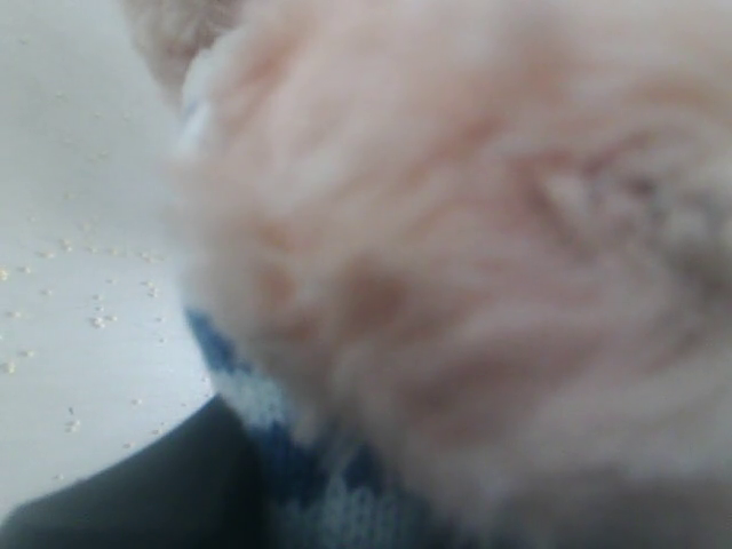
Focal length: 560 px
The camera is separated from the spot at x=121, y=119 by 22.0 centimetres.
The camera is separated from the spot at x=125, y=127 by 22.1 centimetres.
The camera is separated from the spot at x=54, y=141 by 19.6 centimetres.
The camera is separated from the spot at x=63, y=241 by 19.4 centimetres.
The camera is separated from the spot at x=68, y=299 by 19.3 centimetres.
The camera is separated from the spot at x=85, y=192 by 20.3 centimetres.
